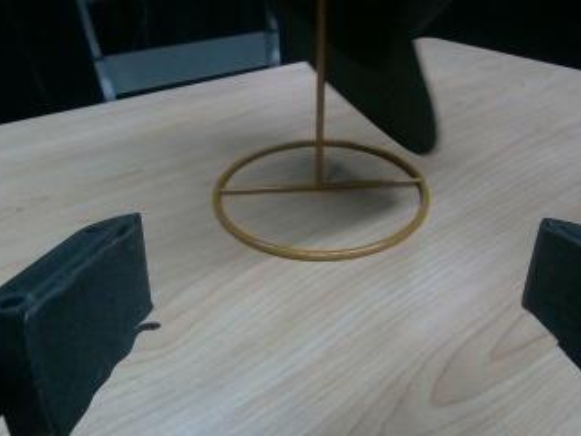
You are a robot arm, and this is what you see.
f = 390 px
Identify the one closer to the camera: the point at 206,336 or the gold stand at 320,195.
the point at 206,336
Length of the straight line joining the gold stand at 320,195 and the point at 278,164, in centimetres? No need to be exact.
6 cm
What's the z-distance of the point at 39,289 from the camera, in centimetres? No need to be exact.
6 cm
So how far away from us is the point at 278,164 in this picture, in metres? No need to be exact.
0.33 m
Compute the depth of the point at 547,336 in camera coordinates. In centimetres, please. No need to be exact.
19 cm
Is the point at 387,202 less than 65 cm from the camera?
yes
